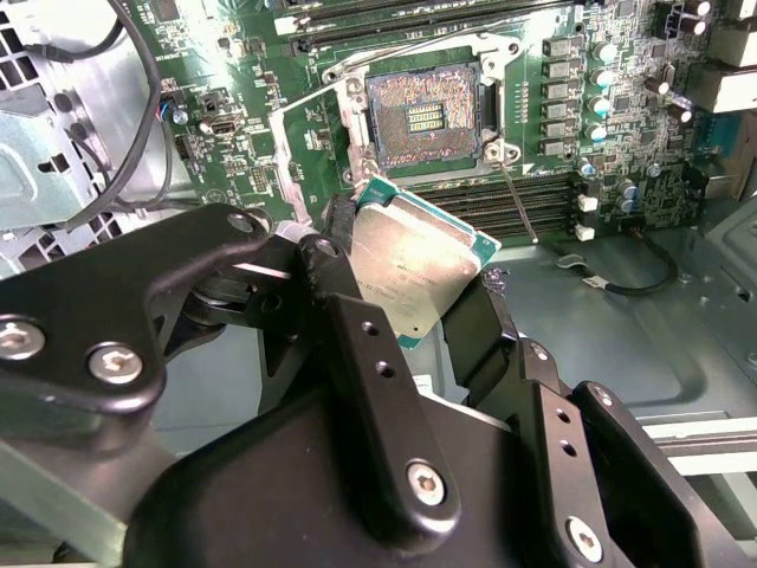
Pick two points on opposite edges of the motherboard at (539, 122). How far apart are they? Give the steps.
True span ≈ 30.6 cm
Opposite edges: (172, 122), (739, 122)
Span in the image = 739 − 172 = 567 px
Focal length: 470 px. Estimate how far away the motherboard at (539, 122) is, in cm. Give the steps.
Distance from the camera = focal length × true span ÷ span in the image = 470 × 30.6 ÷ 567 = 25.4 cm
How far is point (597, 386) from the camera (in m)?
0.113
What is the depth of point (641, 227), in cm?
29.3
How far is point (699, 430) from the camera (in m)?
0.177
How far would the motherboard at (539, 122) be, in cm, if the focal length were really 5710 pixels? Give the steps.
Distance from the camera = focal length × true span ÷ span in the image = 5710 × 30.6 ÷ 567 = 308.2 cm
